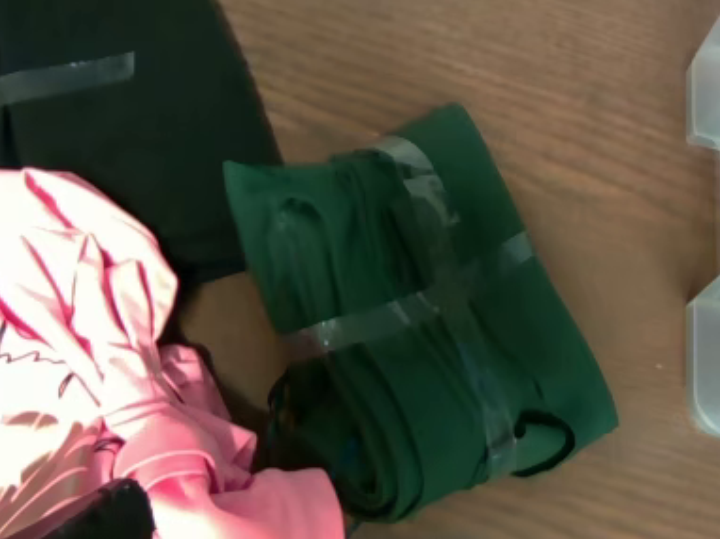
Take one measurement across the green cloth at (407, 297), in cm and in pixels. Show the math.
Actual size ~ 14.7 cm
Edges: (368, 148), (458, 489)
Size in the image = sqrt((458 - 368)**2 + (489 - 148)**2) = 353 px
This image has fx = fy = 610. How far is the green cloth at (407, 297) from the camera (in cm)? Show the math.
Distance from the camera = focal length * actual size / size in the image = 610 * 14.7 / 353 = 25.4 cm
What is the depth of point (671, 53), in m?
0.38
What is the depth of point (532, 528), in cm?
27.7
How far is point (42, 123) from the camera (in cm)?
26.0
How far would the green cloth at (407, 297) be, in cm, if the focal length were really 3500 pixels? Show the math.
Distance from the camera = focal length * actual size / size in the image = 3500 * 14.7 / 353 = 145.8 cm
